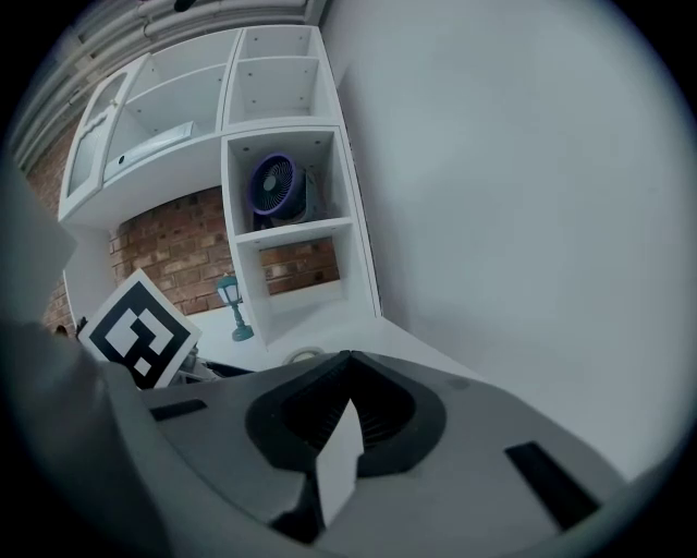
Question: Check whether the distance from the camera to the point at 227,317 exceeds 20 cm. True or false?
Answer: True

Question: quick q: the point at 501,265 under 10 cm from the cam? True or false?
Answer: False

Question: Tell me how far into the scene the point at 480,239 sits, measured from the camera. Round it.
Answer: 25 cm

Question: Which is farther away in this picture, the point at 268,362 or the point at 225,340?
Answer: The point at 225,340

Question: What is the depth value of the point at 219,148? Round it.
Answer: 28 cm

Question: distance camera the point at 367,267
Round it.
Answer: 39 cm

